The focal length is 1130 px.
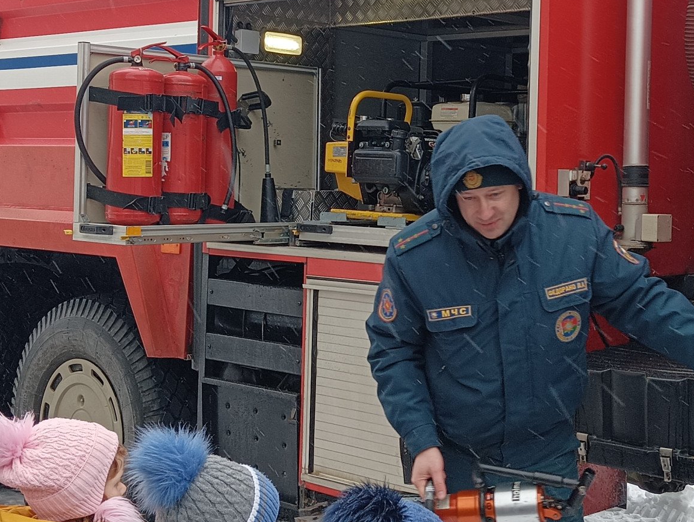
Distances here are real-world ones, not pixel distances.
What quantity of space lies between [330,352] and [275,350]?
1.16 feet

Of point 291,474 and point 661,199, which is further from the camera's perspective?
point 291,474

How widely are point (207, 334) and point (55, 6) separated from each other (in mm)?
1684

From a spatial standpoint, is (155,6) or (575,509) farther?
(155,6)

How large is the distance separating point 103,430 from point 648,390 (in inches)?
56.4

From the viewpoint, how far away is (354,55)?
194 inches

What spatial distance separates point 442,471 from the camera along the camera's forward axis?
107 inches

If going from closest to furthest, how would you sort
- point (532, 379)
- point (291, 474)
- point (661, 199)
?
point (532, 379) → point (661, 199) → point (291, 474)

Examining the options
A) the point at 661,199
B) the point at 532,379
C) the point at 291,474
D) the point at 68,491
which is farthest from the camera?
the point at 291,474

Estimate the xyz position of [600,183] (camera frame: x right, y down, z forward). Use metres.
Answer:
(0.77, -0.24, 3.42)

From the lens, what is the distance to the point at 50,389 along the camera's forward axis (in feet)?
17.2

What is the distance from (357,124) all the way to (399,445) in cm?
133

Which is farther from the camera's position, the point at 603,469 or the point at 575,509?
the point at 603,469

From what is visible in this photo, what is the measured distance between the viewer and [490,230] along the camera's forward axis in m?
2.77

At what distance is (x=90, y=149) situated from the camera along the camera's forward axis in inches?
172

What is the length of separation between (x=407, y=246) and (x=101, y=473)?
0.92 metres

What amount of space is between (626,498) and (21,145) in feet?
9.93

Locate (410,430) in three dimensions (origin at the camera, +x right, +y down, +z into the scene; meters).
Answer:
(0.16, 0.41, 2.80)

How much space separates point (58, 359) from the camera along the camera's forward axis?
203 inches

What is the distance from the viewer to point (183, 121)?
4187 mm

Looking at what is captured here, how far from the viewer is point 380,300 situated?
291 centimetres

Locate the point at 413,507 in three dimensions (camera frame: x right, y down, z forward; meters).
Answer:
(0.11, 0.39, 1.82)

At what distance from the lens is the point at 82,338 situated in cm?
499
